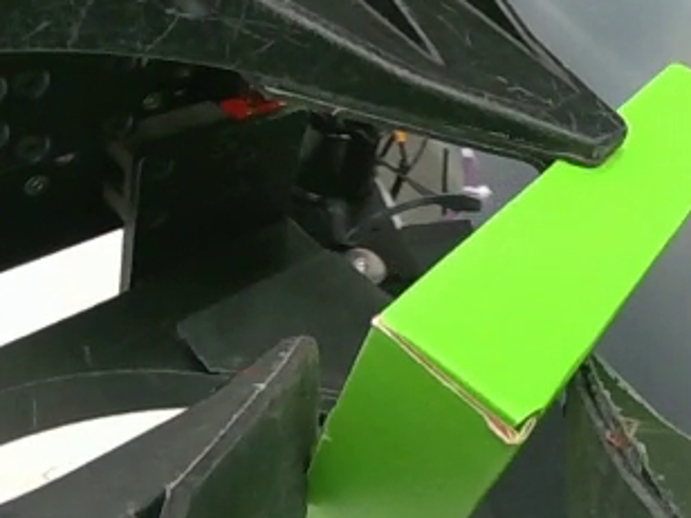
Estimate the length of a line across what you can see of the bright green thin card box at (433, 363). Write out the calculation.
Real span ≈ 2.4 cm
Endpoints: (376, 321), (528, 432)
Apparent span = √((528 − 376)² + (432 − 321)²) = 188 px
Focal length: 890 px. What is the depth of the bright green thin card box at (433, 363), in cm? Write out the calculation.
Distance from the camera = focal length × real span ÷ apparent span = 890 × 2.4 ÷ 188 = 11.4 cm
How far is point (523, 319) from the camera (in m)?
0.123
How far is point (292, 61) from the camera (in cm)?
14.5
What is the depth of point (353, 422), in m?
0.123
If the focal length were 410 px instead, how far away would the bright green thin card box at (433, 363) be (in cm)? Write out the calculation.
Distance from the camera = focal length × real span ÷ apparent span = 410 × 2.4 ÷ 188 = 5.2 cm
